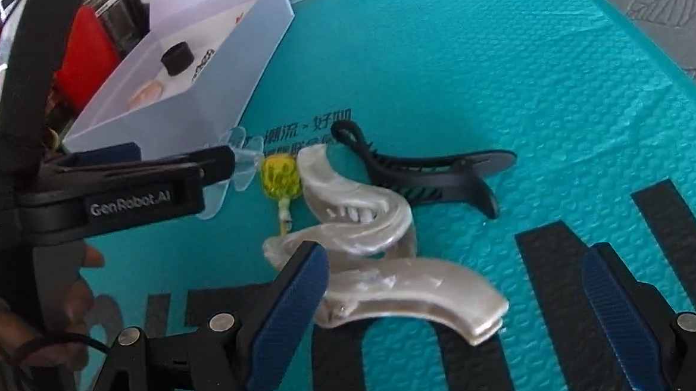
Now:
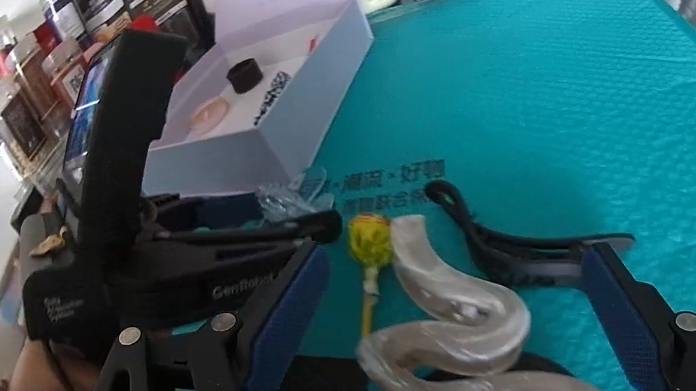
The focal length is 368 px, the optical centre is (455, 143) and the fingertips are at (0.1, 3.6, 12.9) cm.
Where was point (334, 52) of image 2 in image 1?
[257, 26]
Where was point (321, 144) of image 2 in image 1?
[245, 108]
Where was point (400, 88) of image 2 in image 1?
[316, 54]
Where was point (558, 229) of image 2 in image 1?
[449, 154]
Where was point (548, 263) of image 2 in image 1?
[433, 176]
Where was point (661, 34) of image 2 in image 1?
out of view
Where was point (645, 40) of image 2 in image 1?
out of view
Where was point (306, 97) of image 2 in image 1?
[231, 67]
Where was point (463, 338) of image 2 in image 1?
[355, 234]
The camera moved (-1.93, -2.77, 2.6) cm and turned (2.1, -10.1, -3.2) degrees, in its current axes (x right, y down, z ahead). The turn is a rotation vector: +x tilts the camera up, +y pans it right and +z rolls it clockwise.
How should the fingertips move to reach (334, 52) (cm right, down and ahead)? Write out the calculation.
Match in image 1: (257, 26)
Lens distortion: too large to triangulate
Estimated depth: about 30.2 cm
Right of the camera: about -10.6 cm
Down from the camera: about -8.0 cm
Offset = (right, down, depth) - fingertips = (-10.6, -8.0, 30.2) - (0.1, 3.6, 12.9) = (-10.7, -11.6, 17.3) cm
If I closed now, would that point be between the fingertips? no
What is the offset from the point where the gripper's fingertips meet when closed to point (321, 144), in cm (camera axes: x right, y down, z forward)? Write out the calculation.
Match in image 1: (245, 108)
Lens distortion: too large to triangulate
Estimated depth: about 27.0 cm
Right of the camera: about -10.3 cm
Down from the camera: about 0.1 cm
Offset = (right, down, depth) - fingertips = (-10.3, 0.1, 27.0) - (0.1, 3.6, 12.9) = (-10.4, -3.5, 14.1) cm
If I closed now, would that point be between the fingertips? no
